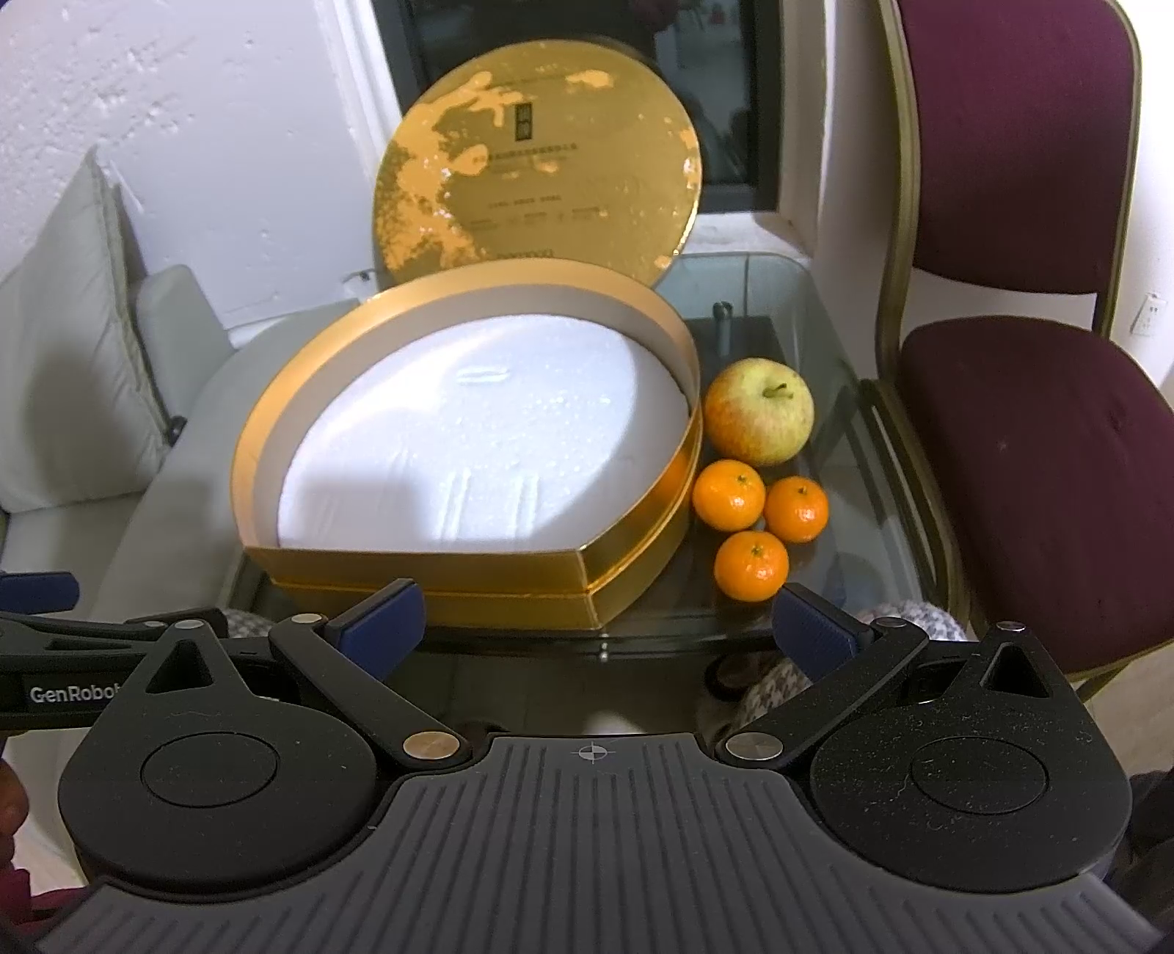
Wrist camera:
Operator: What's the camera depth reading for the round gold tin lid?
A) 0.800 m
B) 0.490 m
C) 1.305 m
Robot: B
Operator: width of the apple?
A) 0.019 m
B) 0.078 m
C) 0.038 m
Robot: B
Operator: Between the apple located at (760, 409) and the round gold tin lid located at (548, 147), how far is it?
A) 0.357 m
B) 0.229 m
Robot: A
